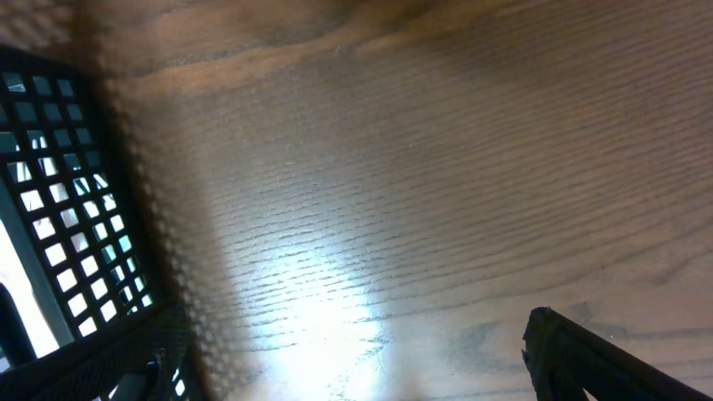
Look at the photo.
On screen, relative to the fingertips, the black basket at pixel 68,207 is higher.
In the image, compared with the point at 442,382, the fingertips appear higher.
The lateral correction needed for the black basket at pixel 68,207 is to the left.
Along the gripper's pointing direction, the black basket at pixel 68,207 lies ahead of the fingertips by 7.5 centimetres.
